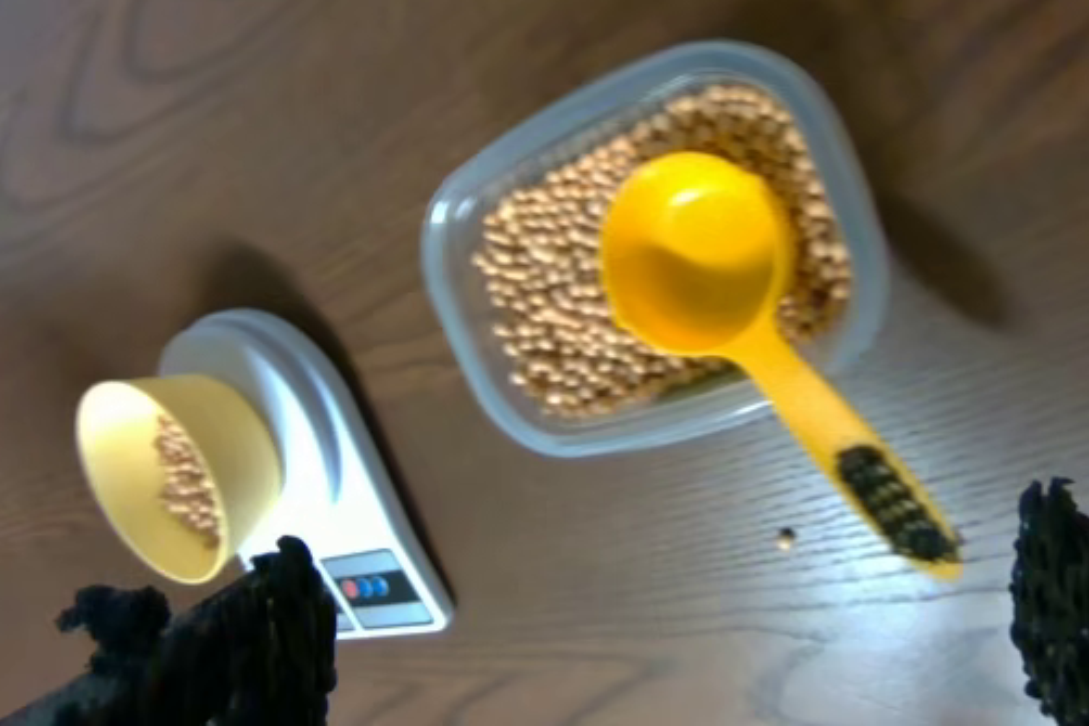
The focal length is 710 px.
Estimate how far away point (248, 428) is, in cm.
37.1
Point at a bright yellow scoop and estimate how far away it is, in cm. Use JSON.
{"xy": [697, 250], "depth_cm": 23.1}
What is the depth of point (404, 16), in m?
0.326
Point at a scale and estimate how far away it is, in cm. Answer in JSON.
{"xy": [339, 510], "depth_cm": 40.7}
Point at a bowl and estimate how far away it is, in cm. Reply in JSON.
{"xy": [122, 462], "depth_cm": 40.5}
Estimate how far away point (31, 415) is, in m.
0.576
